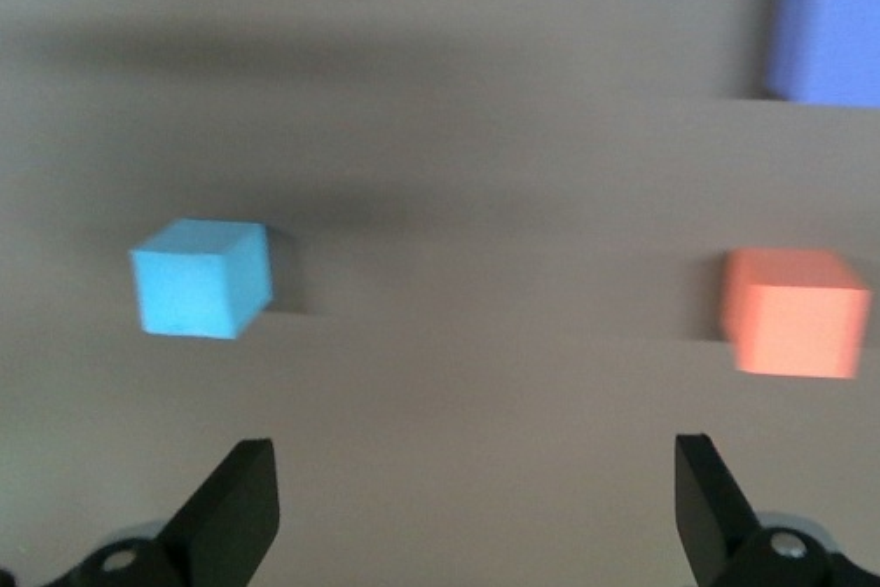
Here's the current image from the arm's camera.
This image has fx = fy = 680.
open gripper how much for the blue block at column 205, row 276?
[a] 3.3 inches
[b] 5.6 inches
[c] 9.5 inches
[a]
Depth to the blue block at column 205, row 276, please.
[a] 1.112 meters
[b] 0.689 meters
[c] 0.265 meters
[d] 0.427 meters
[d]
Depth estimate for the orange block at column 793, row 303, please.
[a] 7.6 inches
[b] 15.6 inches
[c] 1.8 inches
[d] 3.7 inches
[b]
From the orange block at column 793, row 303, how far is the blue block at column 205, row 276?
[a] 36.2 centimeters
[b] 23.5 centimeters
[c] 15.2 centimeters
[a]
